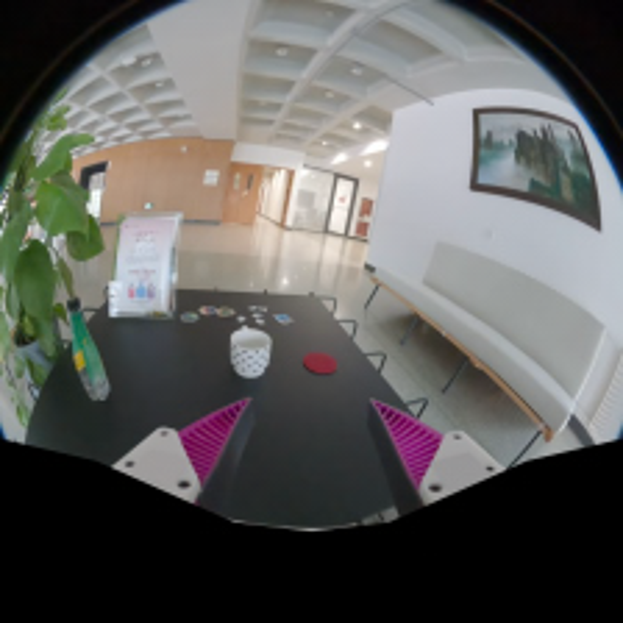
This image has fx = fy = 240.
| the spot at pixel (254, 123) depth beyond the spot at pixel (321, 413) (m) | 4.36 |
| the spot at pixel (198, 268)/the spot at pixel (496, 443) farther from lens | spot at pixel (198, 268) |
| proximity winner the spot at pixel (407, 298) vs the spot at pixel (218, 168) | spot at pixel (407, 298) |
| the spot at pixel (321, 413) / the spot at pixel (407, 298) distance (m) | 1.43 |
